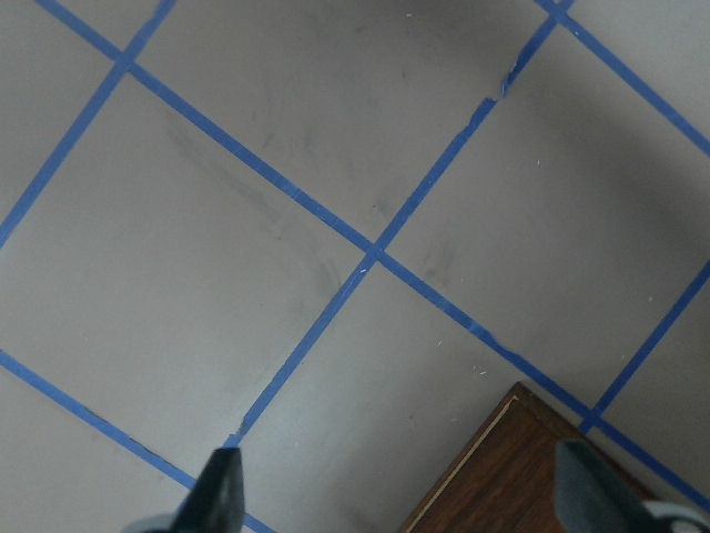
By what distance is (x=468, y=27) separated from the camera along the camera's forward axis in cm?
40.1

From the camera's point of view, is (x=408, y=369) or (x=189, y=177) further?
(x=408, y=369)

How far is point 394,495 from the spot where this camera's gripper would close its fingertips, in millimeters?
311

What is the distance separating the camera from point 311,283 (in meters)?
0.41

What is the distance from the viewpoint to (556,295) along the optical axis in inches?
16.92

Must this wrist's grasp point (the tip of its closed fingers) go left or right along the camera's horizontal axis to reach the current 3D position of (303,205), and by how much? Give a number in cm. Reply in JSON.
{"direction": "left", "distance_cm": 5.7}

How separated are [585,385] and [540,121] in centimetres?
22.6

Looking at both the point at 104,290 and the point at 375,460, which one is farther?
the point at 375,460

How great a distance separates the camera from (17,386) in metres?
0.40

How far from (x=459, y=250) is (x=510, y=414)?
13.7cm

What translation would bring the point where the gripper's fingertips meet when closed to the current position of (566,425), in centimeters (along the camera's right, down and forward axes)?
(12.6, 4.9, 18.3)

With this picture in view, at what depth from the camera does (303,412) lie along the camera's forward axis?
424mm

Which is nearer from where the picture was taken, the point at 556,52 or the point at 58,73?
the point at 58,73

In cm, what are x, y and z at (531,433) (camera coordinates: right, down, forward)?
(12.4, 12.3, 37.2)

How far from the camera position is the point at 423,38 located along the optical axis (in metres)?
0.40

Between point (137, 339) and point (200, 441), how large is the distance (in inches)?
3.86

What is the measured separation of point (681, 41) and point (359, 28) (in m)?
0.26

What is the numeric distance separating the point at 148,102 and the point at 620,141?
14.81 inches

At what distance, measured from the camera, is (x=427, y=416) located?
0.43 metres

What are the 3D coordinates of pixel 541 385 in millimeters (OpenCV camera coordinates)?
(154, 104, 437)

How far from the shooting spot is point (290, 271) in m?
0.41

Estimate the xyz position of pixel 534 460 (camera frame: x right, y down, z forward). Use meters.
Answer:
(0.118, 0.135, 0.351)

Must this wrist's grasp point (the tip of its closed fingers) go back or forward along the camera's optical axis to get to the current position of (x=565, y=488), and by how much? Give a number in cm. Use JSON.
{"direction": "back", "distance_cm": 2.1}

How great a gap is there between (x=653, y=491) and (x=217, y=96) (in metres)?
0.50

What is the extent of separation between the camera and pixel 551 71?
1.344 ft
